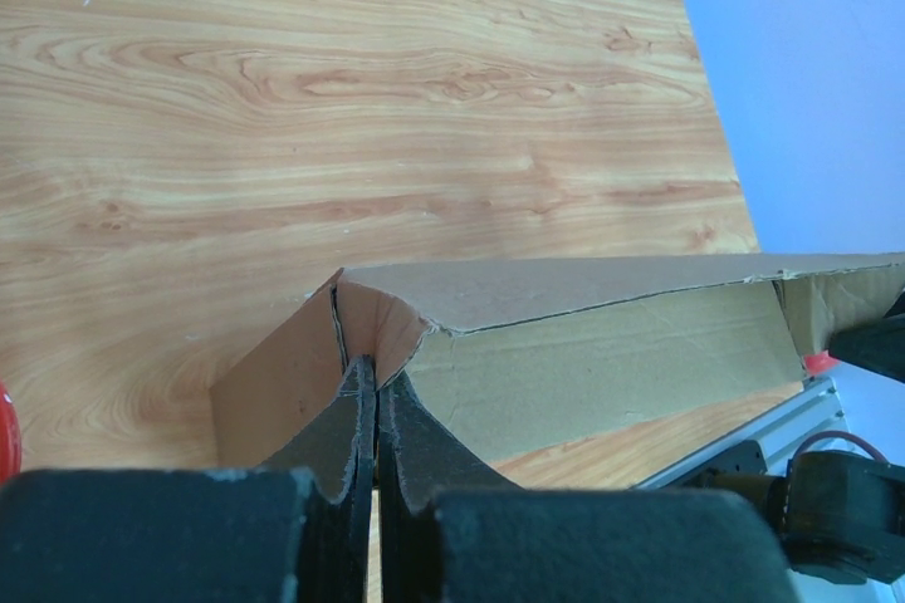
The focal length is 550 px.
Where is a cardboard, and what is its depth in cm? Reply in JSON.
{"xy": [554, 351], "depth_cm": 20.1}
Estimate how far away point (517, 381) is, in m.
0.19
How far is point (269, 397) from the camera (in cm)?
22.0
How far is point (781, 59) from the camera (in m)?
0.64
